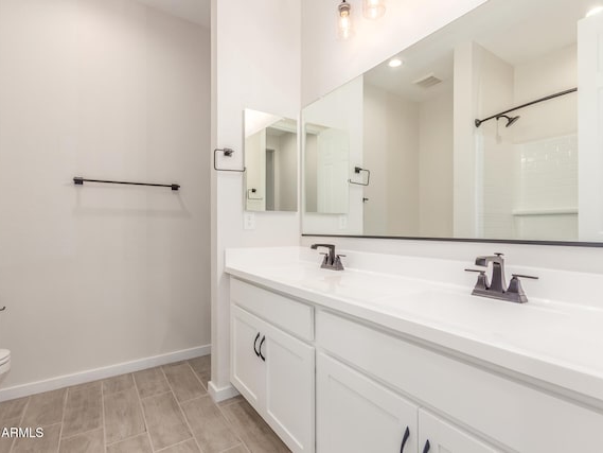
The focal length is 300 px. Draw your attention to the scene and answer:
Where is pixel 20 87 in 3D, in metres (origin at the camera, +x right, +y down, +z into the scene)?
(-1.76, -0.87, 1.91)

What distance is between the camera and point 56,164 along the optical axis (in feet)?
6.57

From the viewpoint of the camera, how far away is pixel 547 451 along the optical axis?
0.52 metres

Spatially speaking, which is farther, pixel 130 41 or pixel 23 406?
pixel 130 41

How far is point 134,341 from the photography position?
88.0 inches

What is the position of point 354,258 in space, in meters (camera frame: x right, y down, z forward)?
(0.29, 0.18, 1.64)

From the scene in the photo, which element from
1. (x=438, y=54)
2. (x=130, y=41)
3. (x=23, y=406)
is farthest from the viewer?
(x=130, y=41)

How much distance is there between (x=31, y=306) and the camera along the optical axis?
1.93 metres

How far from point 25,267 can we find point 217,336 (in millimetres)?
1293

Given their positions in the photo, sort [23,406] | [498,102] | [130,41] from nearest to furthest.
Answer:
[498,102] → [23,406] → [130,41]

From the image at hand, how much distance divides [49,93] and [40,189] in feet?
2.06

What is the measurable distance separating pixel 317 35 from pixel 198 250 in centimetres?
183

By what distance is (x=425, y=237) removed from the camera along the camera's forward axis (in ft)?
4.32

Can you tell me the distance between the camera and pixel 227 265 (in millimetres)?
1806

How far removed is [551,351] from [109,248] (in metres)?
2.45

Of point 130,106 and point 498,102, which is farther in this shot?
point 130,106

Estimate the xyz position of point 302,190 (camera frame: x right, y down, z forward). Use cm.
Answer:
(1, -25, 212)

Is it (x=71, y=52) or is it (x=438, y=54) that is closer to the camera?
(x=438, y=54)

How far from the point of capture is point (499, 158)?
1.10 m

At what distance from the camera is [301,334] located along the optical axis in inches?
45.8

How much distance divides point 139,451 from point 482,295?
1.63m

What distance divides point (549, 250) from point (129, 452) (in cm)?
190

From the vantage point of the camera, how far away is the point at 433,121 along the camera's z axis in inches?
51.8
